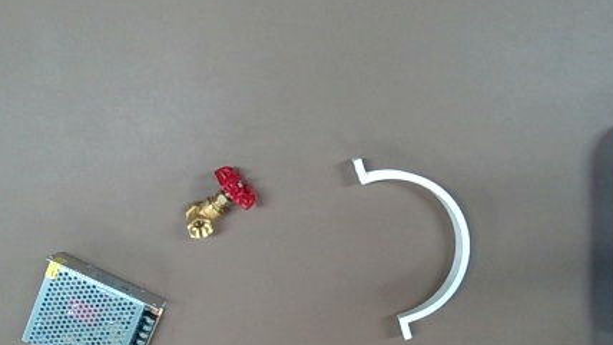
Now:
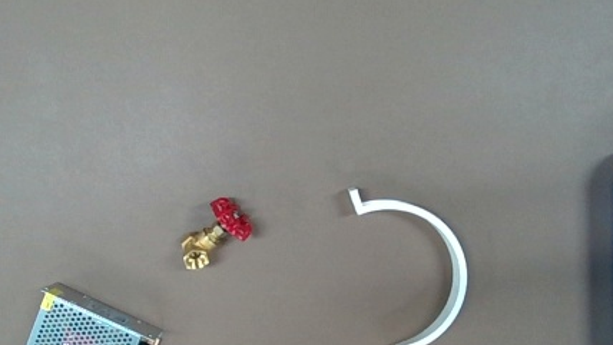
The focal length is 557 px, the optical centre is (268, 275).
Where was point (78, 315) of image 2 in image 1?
[82, 284]
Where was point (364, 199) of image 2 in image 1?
[368, 169]
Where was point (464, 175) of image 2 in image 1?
[468, 145]
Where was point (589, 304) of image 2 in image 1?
[591, 275]
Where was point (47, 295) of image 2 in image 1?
[52, 264]
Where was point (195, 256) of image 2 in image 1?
[199, 225]
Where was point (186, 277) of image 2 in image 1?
[190, 245]
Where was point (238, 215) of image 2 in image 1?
[242, 184]
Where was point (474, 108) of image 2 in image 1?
[479, 77]
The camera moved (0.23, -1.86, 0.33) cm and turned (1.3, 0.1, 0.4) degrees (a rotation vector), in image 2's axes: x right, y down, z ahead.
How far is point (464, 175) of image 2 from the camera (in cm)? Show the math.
In image 1: (468, 145)
Lens distortion: small
Without the rotation = (468, 145) rotated by (-1.3, -0.1, -0.4) degrees = (465, 157)
Parallax in y = 157 - 175 = -18 px
Pixels from centre = 157 - 275 = -118 px
Depth = (focal length · move down - pixels from centre · move ahead) / parallax = (557 · (-1.86) - (-118) · 0.33) / (-18) = (-1036.02 - (-38.94)) / (-18) = -997.08 / (-18) = 55.4 cm
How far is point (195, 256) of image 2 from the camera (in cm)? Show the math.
In image 1: (199, 225)
Lens distortion: small
Without the rotation = (199, 225) rotated by (-1.3, -0.1, -0.4) degrees = (198, 238)
Parallax in y = 238 - 256 = -18 px
Pixels from centre = 238 - 275 = -37 px
Depth = (focal length · move down - pixels from centre · move ahead) / parallax = (557 · (-1.86) - (-37) · 0.33) / (-18) = (-1036.02 - (-12.21)) / (-18) = -1023.81 / (-18) = 56.9 cm
